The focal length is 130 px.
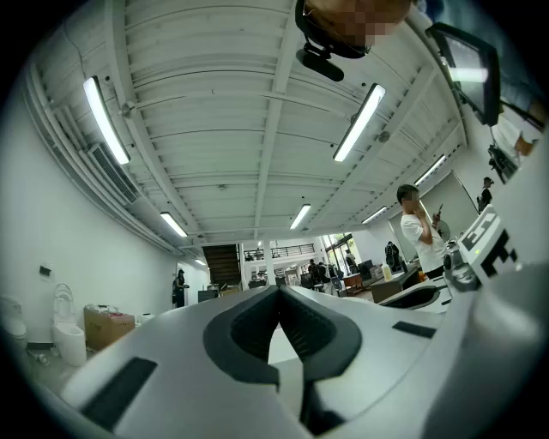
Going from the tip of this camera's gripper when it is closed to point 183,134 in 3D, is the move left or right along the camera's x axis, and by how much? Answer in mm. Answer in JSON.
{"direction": "left", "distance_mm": 1249}

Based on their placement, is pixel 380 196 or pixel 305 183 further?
pixel 380 196

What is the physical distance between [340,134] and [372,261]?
6124mm

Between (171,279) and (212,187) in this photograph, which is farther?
(171,279)

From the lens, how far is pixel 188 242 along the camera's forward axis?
4.058 metres

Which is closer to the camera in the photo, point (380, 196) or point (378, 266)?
point (380, 196)

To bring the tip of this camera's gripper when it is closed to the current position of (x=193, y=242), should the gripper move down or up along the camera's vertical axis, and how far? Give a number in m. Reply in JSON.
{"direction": "down", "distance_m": 0.689}

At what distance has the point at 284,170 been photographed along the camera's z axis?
2.260m

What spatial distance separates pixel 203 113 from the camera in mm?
1165

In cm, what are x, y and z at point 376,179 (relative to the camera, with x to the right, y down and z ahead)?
(258.6, -109.0, 282.0)

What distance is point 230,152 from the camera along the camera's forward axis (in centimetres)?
174.6

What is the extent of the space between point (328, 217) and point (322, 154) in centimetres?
280.2

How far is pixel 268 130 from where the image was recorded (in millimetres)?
1467

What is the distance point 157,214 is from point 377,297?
4773 millimetres

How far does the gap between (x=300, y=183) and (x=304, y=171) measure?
1.079ft

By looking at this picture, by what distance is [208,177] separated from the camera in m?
2.077

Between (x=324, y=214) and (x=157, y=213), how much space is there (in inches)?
180.19

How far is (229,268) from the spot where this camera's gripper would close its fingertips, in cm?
574.4

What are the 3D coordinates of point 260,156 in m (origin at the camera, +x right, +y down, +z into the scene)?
(-0.263, -1.031, 1.924)

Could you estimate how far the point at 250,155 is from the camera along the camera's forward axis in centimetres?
187.2

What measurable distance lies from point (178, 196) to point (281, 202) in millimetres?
2317

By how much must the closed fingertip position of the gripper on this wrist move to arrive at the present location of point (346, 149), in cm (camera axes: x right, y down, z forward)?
(100.1, -109.0, 149.1)

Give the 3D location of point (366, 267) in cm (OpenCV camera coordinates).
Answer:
(433.5, 222.0, 535.7)

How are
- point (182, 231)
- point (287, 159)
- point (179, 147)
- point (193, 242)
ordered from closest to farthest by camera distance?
point (179, 147), point (287, 159), point (182, 231), point (193, 242)

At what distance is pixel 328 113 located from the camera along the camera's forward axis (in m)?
1.386

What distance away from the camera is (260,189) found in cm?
242.3

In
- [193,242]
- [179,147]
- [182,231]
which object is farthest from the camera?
[193,242]
